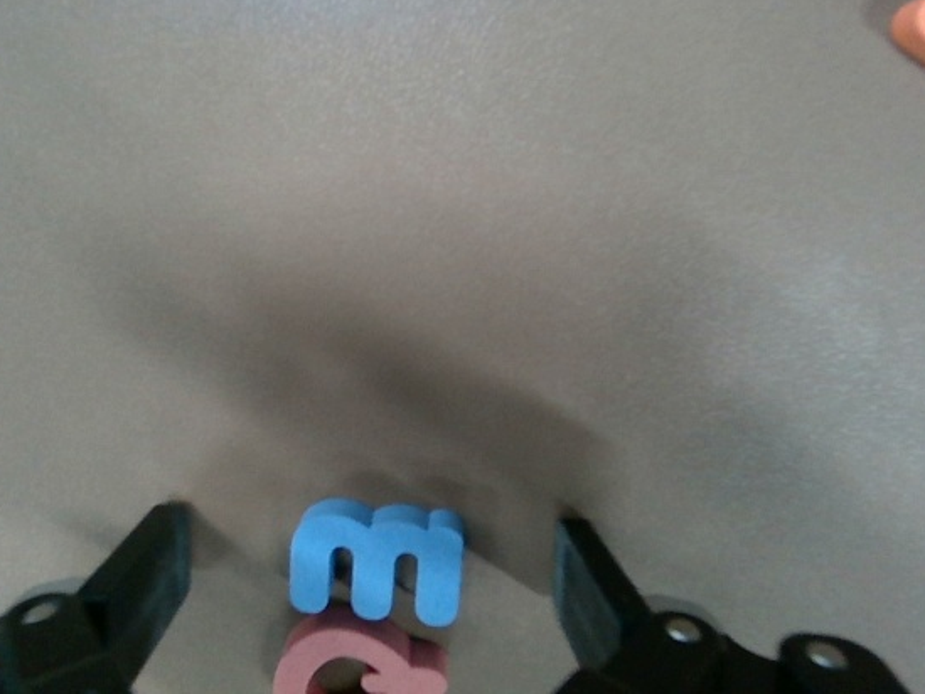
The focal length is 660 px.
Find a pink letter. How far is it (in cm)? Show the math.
Position in the image: (359, 667)
Edges: (285, 649), (440, 649)
Size in the image = 440 - 285 = 155 px
True size ≈ 3.5 cm
Depth = focal length * true size / size in the image = 660 * 3.5 / 155 = 14.9 cm
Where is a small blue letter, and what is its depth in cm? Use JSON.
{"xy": [378, 561], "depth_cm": 13.7}
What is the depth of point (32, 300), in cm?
13.7
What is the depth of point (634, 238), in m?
0.128
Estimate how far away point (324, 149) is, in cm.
12.8
